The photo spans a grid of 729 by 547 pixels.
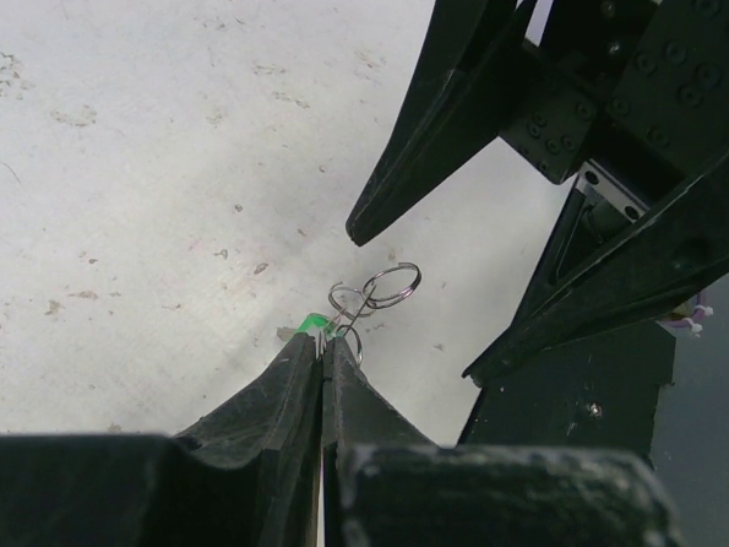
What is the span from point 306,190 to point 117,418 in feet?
0.633

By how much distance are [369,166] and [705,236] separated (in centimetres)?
29.1

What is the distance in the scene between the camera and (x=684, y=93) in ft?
0.474

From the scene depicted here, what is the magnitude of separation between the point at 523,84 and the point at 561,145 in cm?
2.6

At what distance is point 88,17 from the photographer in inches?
14.20

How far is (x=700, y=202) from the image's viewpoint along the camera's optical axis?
0.449ft

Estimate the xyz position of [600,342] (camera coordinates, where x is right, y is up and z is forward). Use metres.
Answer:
(0.183, -0.054, 0.418)

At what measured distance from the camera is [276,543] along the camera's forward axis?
0.224 feet

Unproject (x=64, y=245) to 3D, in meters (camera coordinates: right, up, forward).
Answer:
(-0.158, 0.014, 0.270)

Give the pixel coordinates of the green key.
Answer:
[313,324]

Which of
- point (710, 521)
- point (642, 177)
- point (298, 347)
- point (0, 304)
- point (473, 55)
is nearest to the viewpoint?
point (298, 347)

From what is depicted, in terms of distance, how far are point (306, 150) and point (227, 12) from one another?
14.8 cm

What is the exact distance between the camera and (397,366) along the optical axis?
32.5 cm

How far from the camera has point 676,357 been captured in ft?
1.485

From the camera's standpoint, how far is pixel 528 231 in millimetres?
455

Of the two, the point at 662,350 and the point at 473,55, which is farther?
the point at 662,350

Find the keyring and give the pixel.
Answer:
(390, 285)

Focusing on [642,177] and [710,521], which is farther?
[710,521]

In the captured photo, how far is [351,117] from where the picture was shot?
42.8 centimetres
